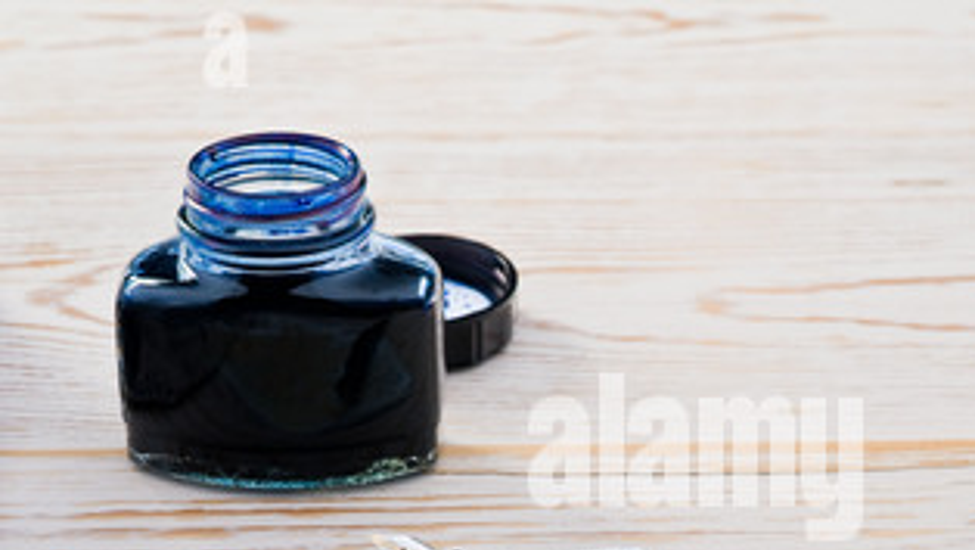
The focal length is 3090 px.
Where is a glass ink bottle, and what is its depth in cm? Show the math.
Pixel: (281, 327)
Edges: (256, 135), (302, 486)
Span in pixels = √((302 − 256)² + (486 − 135)²) = 354 px
True span ≈ 6.8 cm
Distance = focal length × true span / span in pixels = 3090 × 6.8 / 354 = 59.4 cm
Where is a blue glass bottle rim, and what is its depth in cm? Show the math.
Pixel: (274, 194)
Edges: (184, 197), (364, 187)
Span in pixels = √((364 − 184)² + (197 − 187)²) = 180 px
True span ≈ 3.4 cm
Distance = focal length × true span / span in pixels = 3090 × 3.4 / 180 = 58.4 cm
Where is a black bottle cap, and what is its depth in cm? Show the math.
Pixel: (473, 296)
Edges: (454, 237), (489, 355)
Span in pixels = √((489 − 454)² + (355 − 237)²) = 123 px
True span ≈ 2.7 cm
Distance = focal length × true span / span in pixels = 3090 × 2.7 / 123 = 67.8 cm
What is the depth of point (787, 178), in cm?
76.2
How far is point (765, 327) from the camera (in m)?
0.687
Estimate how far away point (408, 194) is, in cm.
74.1
